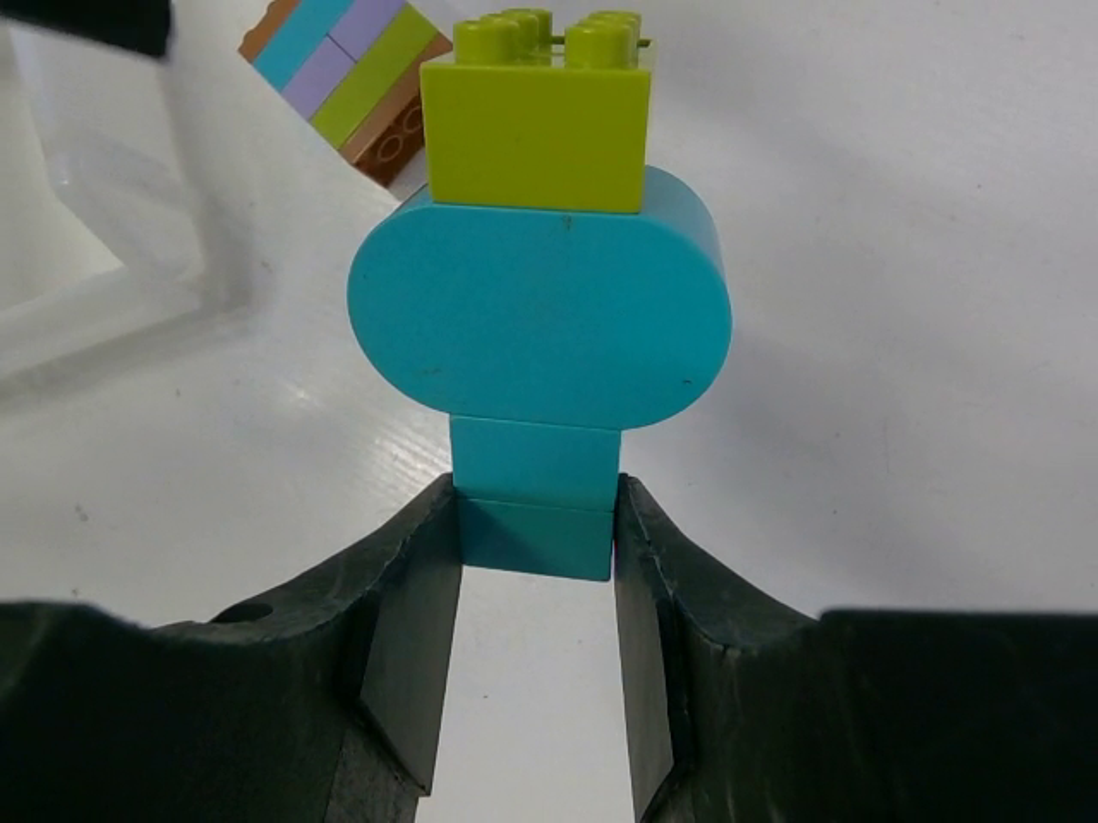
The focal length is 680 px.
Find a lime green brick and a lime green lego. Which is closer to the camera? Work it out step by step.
Lime green brick: pixel (409, 33), depth ≈ 26.6 cm
Lime green lego: pixel (536, 124), depth ≈ 8.9 cm
Depths: 8.9 < 26.6
Closer to the camera: lime green lego
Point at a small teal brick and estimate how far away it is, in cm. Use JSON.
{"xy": [505, 535], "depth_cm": 13.6}
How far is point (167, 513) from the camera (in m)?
0.327
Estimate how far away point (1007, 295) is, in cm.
25.1
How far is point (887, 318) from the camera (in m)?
0.260
